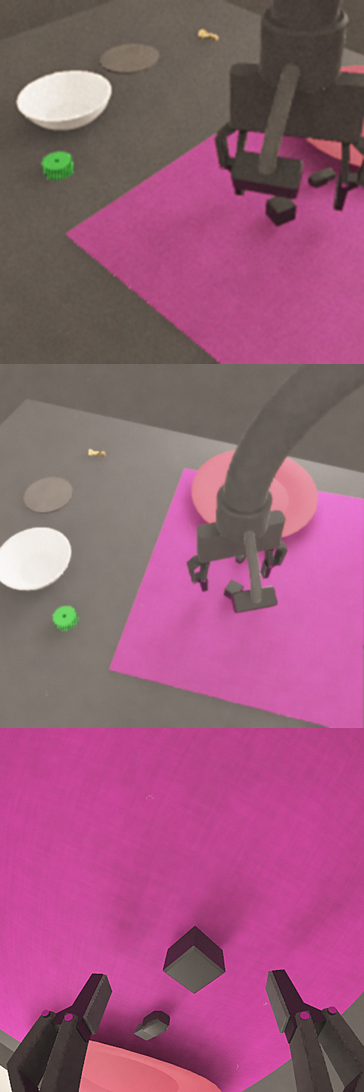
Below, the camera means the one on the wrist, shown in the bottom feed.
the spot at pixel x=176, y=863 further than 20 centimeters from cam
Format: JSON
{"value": false}
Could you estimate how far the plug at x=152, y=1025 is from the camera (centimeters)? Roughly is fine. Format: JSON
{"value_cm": 15}
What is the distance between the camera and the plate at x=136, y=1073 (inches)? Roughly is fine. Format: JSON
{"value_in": 8}
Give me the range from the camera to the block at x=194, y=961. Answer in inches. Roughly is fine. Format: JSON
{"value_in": 4}
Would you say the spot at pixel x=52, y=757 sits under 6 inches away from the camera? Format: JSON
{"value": true}
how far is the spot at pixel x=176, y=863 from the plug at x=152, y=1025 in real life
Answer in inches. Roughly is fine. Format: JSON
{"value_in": 4}
